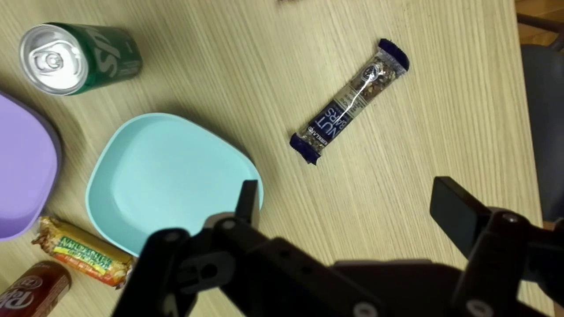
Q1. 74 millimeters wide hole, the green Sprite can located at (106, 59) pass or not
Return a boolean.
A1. True

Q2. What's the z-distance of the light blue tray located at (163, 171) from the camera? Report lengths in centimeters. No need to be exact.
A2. The depth is 39 centimeters.

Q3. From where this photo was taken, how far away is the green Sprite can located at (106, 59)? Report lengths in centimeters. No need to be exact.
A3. I'd say 28 centimeters.

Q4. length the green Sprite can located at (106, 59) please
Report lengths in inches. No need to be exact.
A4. I'd guess 4 inches.

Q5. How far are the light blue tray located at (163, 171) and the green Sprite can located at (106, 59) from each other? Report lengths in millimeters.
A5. They're about 155 millimeters apart.

